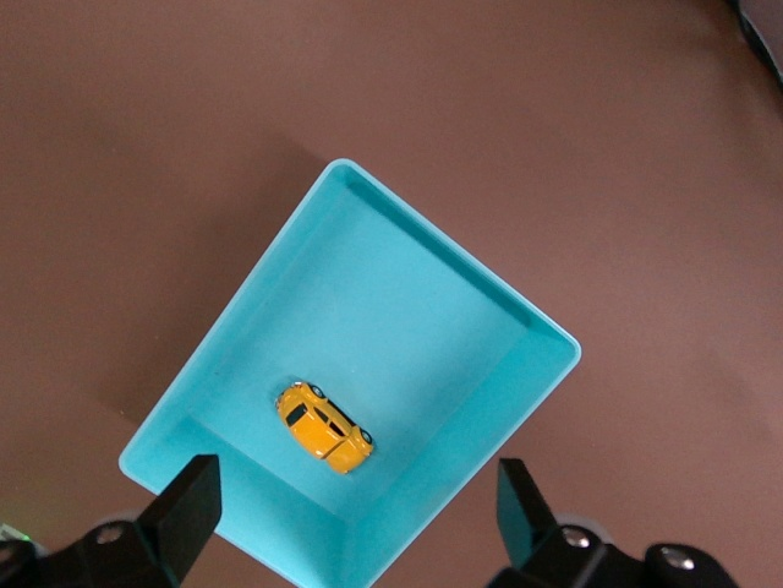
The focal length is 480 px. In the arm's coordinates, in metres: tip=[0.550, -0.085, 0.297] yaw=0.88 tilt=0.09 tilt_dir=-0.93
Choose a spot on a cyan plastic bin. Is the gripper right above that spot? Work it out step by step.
Cyan plastic bin: at (362, 303)
Spot straight below the gripper: (386, 294)
Offset right in the picture ≈ -0.023 m
Offset up in the picture ≈ -0.008 m
Picture right, in the arm's axes = (cos(yaw), sin(yaw)) = (cos(0.88), sin(0.88)) = (0.637, 0.771)
Picture up, in the arm's axes = (-sin(yaw), cos(yaw)) = (-0.771, 0.637)
Move = offset right × picture right + offset up × picture up = -0.023 × (0.637, 0.771) + (-0.008) × (-0.771, 0.637) = (-0.008, -0.023) m
Target = tip + move = (0.550, -0.085) + (-0.008, -0.023) = (0.542, -0.108) m
Length of the move = √((-0.008)² + (-0.023)²) = 0.024 m
Lined up (within 0.02 m)? 0.024 ≥ 0.02, so no
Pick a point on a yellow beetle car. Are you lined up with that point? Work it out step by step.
Yellow beetle car: at (316, 423)
Spot straight below the gripper: (386, 294)
Offset right in the picture ≈ -0.069 m
Offset up in the picture ≈ -0.121 m
Picture right, in the arm's axes = (cos(yaw), sin(yaw)) = (cos(0.88), sin(0.88)) = (0.637, 0.771)
Picture up, in the arm's axes = (-sin(yaw), cos(yaw)) = (-0.771, 0.637)
Move = offset right × picture right + offset up × picture up = -0.069 × (0.637, 0.771) + (-0.121) × (-0.771, 0.637) = (0.049, -0.130) m
Target = tip + move = (0.550, -0.085) + (0.049, -0.130) = (0.599, -0.215) m
Length of the move = √(0.049² + (-0.130)²) = 0.139 m
Lined up (within 0.02 m)? 0.139 ≥ 0.02, so no
